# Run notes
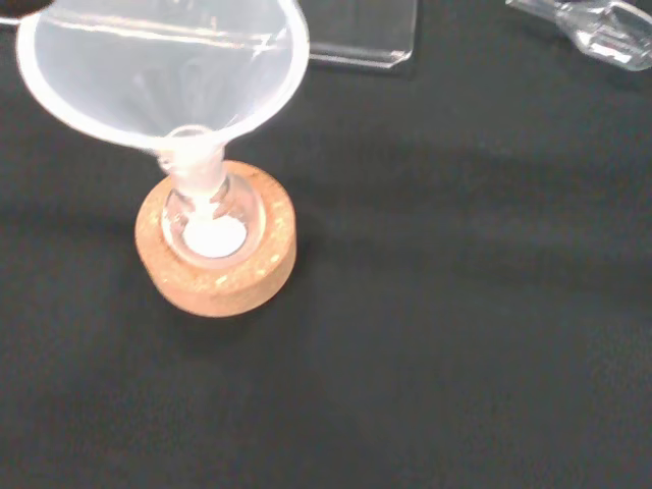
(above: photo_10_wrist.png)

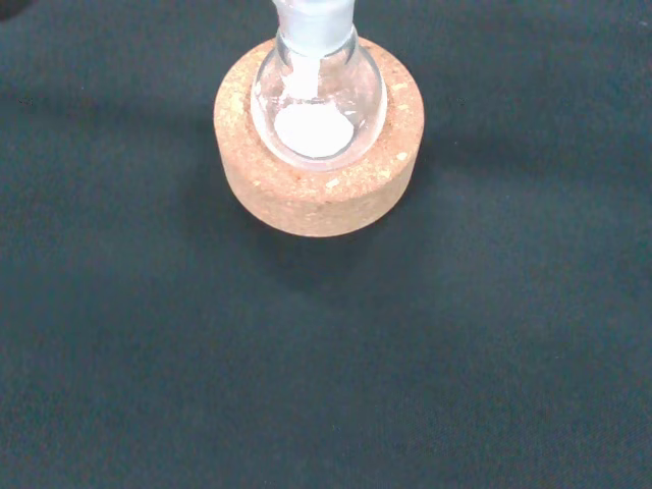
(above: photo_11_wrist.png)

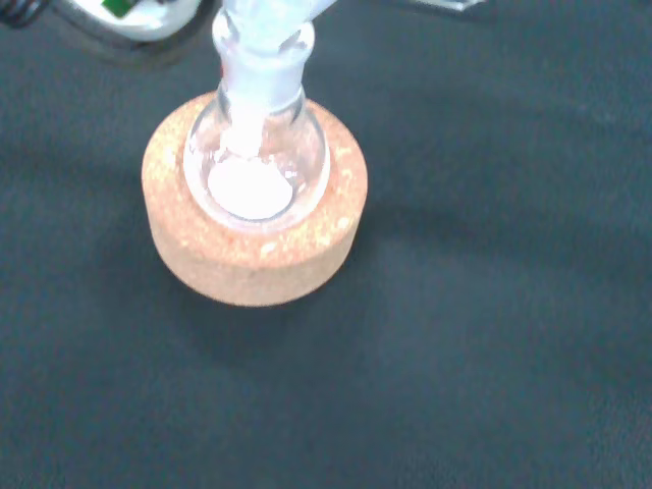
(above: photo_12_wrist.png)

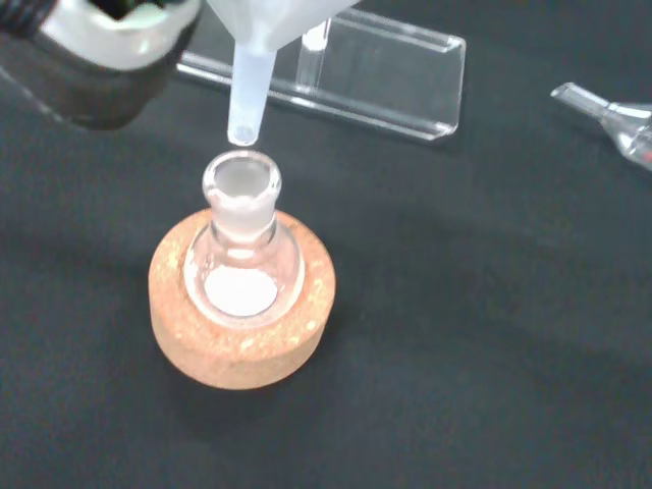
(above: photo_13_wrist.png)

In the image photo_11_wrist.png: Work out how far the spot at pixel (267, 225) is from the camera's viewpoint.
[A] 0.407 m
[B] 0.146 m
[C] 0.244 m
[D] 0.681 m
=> C
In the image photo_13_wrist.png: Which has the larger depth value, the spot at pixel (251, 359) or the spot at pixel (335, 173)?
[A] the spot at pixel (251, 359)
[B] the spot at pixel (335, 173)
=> B
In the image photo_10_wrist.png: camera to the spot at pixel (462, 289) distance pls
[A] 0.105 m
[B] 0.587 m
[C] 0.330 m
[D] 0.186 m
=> C
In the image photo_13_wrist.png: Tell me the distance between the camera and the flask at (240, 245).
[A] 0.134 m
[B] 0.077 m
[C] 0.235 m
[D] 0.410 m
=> C
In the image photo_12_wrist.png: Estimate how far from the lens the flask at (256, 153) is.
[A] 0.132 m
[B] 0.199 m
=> B
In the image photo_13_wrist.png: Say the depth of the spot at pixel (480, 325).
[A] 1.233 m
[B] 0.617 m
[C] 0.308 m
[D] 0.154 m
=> C
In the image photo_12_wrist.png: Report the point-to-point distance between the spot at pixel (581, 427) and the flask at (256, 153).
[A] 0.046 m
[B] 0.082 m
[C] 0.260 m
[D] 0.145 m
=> D
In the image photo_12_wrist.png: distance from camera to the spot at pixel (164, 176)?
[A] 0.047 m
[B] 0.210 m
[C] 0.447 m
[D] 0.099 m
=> B
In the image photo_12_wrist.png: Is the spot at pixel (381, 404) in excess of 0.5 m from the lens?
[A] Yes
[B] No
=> B
